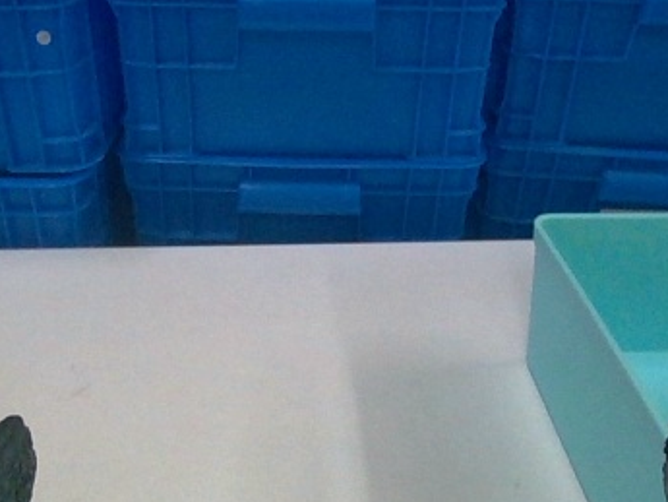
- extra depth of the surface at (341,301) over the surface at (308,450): 12.9 centimetres
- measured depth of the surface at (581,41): 66.0 centimetres
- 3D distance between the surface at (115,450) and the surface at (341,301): 20.0 centimetres
